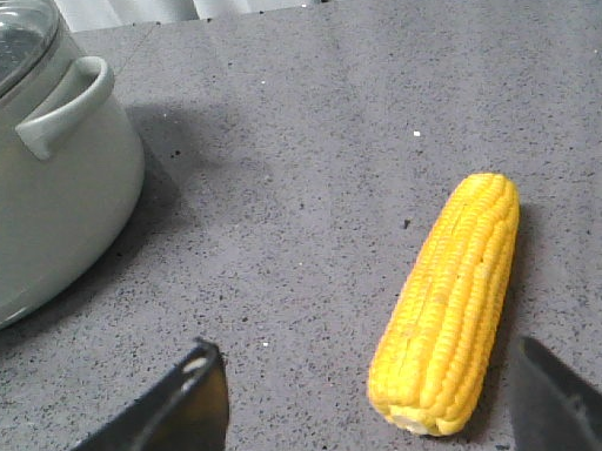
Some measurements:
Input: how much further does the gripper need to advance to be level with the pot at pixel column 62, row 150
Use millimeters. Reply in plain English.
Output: Along the gripper's pointing direction, the pot at pixel column 62, row 150 lies ahead of the fingertips by 246 mm.
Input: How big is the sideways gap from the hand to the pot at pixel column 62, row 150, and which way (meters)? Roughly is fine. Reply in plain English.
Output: Centering the tool tip on the pot at pixel column 62, row 150 calls for a sideways translation of 0.18 m to the left.
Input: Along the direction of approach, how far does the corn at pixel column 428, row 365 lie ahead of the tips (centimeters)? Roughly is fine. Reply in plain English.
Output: The along-axis distance from the fingertips to the corn at pixel column 428, row 365 works out to 12 cm.
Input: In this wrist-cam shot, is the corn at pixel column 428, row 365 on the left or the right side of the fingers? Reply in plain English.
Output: To center on the corn at pixel column 428, row 365, the arm must translate right.
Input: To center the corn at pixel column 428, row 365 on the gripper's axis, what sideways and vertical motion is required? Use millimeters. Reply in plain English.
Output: Aligning the claw with the corn at pixel column 428, row 365 in the gripper's frame takes 29 mm to the right and 76 mm down.
